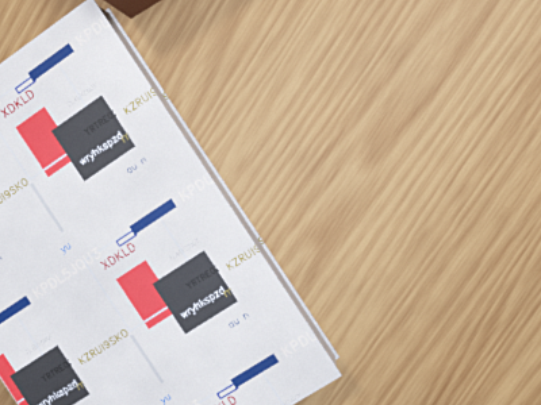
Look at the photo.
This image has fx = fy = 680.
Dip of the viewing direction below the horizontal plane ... 84 deg
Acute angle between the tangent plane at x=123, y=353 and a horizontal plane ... 0 deg
